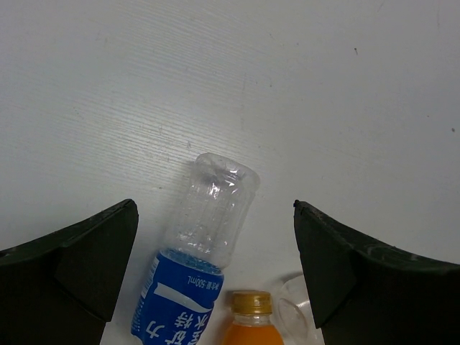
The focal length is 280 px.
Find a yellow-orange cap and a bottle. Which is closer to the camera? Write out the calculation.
Yellow-orange cap: pixel (246, 302), depth: about 26.7 cm
Bottle: pixel (182, 287), depth: about 21.8 cm
Depths: 21.8 < 26.7
Answer: bottle
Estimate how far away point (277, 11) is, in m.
0.331
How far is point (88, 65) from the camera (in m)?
0.261
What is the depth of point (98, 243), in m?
0.105
